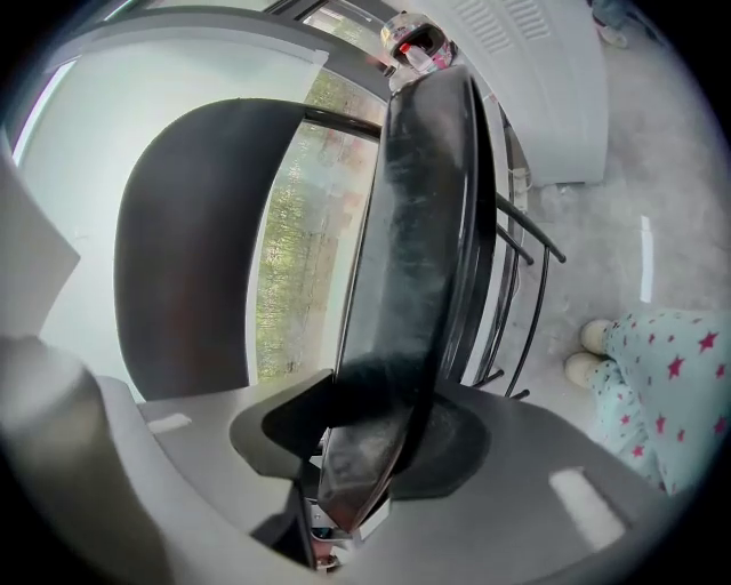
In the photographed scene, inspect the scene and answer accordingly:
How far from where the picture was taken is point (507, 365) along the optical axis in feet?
1.613

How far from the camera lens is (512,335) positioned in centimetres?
48.7

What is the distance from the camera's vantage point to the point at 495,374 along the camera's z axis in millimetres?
493

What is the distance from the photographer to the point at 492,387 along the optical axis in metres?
0.500

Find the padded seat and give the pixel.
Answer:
[423,229]
